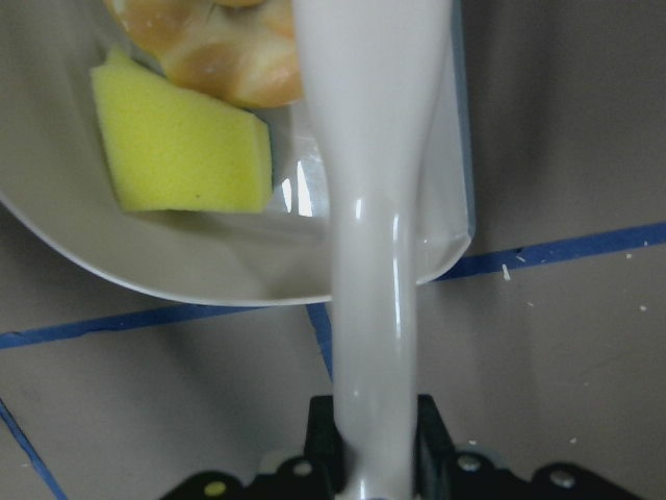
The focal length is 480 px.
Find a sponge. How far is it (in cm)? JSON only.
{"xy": [183, 150], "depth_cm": 17.8}
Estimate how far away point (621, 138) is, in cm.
18.5
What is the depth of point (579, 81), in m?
0.179
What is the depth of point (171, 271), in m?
0.207
